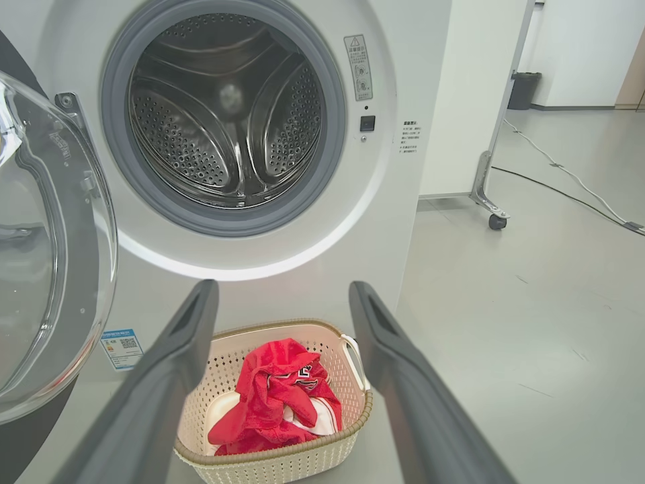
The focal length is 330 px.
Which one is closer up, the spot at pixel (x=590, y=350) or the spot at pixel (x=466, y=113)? The spot at pixel (x=590, y=350) is nearer the lens.
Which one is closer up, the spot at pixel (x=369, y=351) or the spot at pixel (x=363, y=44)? The spot at pixel (x=369, y=351) is nearer the lens.
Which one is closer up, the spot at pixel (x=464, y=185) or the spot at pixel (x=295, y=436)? The spot at pixel (x=295, y=436) is nearer the lens.
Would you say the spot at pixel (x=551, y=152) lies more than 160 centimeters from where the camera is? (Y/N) Y
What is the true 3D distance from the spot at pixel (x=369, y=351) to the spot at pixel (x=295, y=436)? Approximately 42.5 centimeters.
